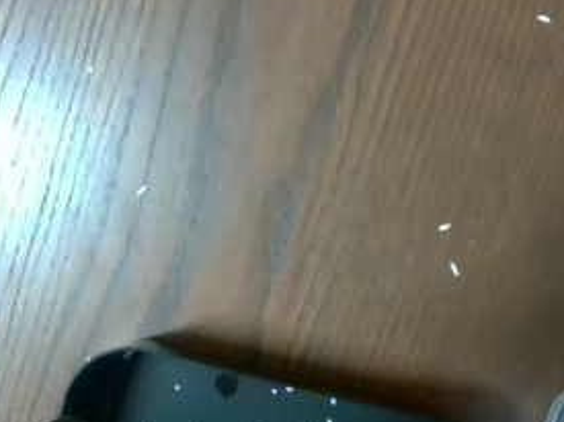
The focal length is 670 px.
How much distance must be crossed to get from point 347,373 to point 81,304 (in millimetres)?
128

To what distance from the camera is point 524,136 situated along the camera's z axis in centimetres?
31.9

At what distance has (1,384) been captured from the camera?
12.49 inches

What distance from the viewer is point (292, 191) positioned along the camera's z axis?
317 mm

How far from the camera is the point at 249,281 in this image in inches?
12.54

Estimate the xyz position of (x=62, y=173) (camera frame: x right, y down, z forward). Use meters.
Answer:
(-0.096, -0.017, 0.314)

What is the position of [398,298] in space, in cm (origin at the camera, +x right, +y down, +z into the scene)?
(5.8, 4.3, 32.1)

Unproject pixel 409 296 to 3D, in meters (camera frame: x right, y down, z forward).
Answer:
(0.063, 0.042, 0.321)

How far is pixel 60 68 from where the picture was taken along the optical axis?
0.312m

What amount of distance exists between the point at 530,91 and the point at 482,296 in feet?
0.344

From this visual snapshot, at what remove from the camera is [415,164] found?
318 mm

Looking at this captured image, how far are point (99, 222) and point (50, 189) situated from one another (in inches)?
1.01

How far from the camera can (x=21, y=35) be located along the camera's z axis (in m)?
0.311

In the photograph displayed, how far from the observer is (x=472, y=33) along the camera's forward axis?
0.316m

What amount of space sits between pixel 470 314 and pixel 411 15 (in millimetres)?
149

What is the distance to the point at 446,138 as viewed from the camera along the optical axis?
31.8 cm

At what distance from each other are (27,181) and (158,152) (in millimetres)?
58

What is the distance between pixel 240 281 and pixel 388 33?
13.7 centimetres
